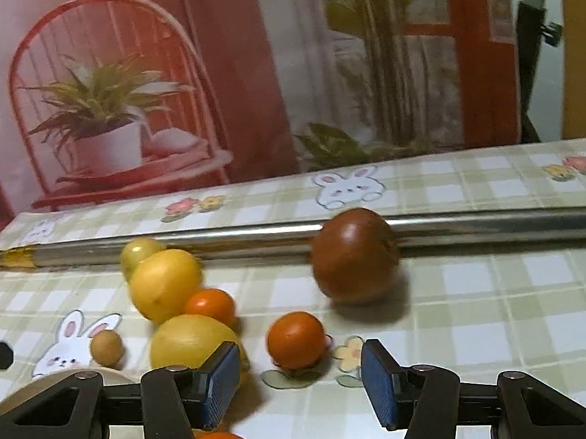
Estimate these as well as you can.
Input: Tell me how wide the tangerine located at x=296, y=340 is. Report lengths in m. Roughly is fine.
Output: roughly 0.04 m
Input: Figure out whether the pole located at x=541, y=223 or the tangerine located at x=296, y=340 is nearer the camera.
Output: The tangerine is closer to the camera.
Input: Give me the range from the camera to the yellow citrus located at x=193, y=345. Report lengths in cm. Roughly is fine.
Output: I'd estimate 23 cm.
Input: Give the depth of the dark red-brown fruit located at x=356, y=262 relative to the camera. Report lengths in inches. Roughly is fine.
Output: About 10 in.
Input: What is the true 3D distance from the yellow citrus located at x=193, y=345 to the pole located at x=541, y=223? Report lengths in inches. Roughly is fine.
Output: Somewhere around 10 in.
